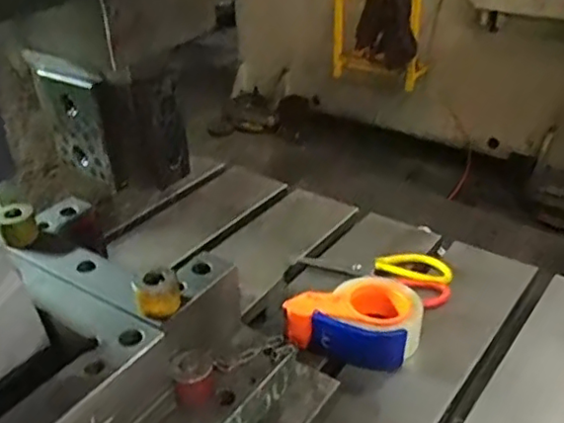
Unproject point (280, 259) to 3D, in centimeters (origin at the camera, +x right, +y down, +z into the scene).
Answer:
(-0.4, 8.1, 105.9)

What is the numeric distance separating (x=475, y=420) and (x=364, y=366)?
0.139 m

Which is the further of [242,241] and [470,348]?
[242,241]

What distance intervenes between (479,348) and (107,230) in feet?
1.970

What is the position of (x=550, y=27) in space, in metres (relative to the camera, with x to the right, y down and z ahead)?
(0.944, -0.647, 2.268)

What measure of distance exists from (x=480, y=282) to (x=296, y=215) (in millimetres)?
336

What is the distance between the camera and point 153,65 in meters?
0.507

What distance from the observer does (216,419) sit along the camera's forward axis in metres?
0.556

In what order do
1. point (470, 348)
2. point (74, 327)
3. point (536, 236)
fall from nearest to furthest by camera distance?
point (74, 327) < point (470, 348) < point (536, 236)

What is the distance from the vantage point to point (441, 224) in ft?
8.191

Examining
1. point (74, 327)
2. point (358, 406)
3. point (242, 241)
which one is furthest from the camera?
point (242, 241)

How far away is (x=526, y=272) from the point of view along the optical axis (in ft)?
3.025

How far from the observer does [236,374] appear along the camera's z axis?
60.7cm

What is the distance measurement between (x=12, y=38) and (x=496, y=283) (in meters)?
0.751

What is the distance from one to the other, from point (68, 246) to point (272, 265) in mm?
449

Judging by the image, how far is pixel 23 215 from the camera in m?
0.652

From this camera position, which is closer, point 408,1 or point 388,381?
point 388,381

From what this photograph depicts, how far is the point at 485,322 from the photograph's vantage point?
0.860 m

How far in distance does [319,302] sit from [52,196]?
0.479m

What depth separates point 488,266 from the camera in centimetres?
94.0

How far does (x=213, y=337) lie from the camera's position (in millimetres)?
641

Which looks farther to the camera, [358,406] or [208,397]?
[358,406]

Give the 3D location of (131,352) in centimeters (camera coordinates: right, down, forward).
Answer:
(-12.3, 11.5, 51.0)
